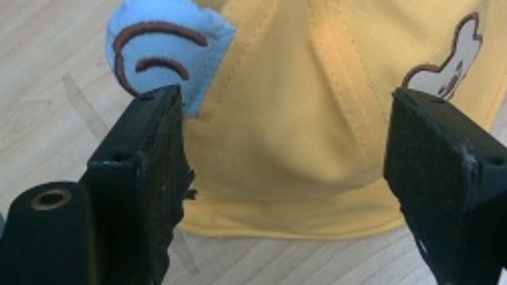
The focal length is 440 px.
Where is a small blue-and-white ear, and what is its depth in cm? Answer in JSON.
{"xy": [170, 37], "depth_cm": 13.1}
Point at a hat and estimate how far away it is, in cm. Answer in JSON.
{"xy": [348, 5], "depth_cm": 15.3}
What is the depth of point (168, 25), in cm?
12.9
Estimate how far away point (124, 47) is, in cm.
13.5
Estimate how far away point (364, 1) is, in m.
0.152
